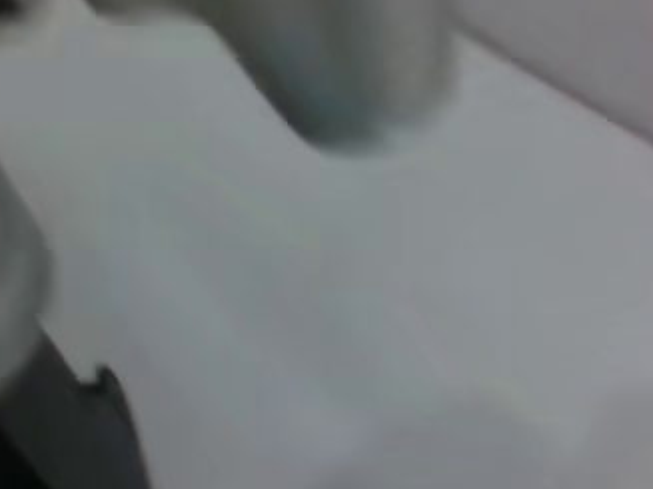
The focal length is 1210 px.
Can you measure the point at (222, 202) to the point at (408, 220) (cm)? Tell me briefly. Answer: The distance from the point at (222, 202) to the point at (408, 220) is 8.0 cm.
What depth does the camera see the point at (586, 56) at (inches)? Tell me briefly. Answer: The point at (586, 56) sits 21.1 in from the camera.
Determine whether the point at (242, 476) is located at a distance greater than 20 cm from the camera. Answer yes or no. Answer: yes
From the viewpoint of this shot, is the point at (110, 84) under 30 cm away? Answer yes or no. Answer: no
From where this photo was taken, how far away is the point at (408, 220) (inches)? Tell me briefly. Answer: The range from the camera to the point at (408, 220) is 19.9 in.
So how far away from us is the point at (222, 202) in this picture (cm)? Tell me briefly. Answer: The distance from the camera to the point at (222, 202) is 51.6 cm.
